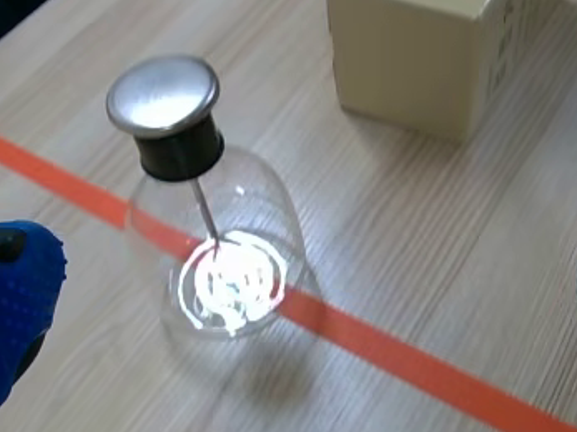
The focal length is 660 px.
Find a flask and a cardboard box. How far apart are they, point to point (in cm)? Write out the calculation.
Flask: pixel (212, 225), depth ≈ 32.1 cm
Cardboard box: pixel (438, 2), depth ≈ 35.9 cm
Offset in the image plane ≈ 17.2 cm
Depth offset = 35.9 - 32.1 = 3.8 cm
Distance = √(offset in the image plane² + depth offset²) = √(17.2² + 3.8²) = 17.6 cm
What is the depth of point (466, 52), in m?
0.369
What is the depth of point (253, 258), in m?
0.340
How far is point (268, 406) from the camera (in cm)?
34.8
